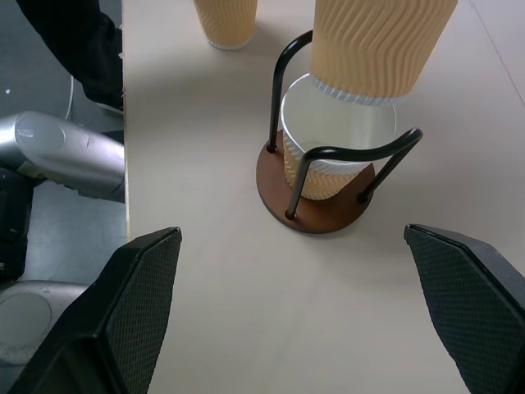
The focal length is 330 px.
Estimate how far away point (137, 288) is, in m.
0.069
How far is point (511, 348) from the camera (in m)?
0.062
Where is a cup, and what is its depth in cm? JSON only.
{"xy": [226, 20], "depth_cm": 30.4}
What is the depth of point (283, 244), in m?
0.281
